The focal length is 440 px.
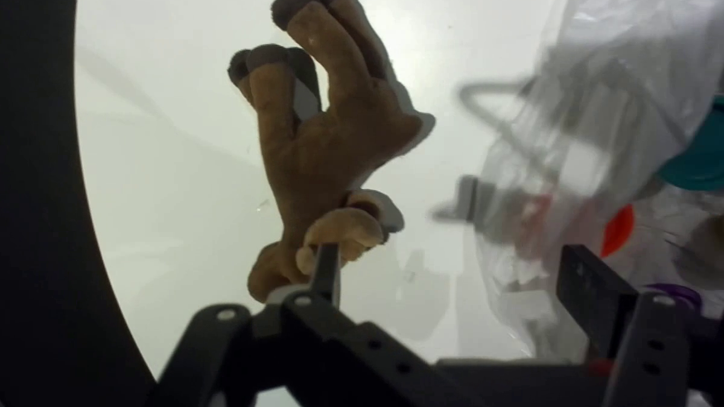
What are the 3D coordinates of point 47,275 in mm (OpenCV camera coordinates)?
(-322, 74, 460)

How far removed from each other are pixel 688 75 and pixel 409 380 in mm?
210

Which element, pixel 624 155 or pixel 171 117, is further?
pixel 171 117

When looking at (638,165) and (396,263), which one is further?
(396,263)

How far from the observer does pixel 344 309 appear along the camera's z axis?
14.95 inches

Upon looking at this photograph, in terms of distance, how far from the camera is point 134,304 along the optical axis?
0.445 m

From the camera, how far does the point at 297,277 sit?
318mm

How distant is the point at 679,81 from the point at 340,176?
0.635ft

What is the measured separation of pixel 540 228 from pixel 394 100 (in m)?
0.123

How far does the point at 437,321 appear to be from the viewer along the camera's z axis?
36.1cm

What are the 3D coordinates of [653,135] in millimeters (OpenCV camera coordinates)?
(138, -32, 207)

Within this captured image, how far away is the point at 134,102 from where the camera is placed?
37.4cm

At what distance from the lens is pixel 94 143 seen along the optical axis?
1.301 feet

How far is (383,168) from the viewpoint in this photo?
335 mm

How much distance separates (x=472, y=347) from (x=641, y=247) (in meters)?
0.147

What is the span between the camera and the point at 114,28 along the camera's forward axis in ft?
1.177

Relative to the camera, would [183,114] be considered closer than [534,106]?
No

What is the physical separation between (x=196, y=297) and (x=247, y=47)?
23.4 cm

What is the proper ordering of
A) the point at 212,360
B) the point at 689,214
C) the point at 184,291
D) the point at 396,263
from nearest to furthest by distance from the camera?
1. the point at 212,360
2. the point at 689,214
3. the point at 396,263
4. the point at 184,291

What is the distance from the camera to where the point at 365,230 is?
297 millimetres

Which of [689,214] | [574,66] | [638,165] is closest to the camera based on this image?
[638,165]

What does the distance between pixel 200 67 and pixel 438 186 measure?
20.8 cm

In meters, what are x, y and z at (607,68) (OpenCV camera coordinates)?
(0.126, -0.069, 0.225)
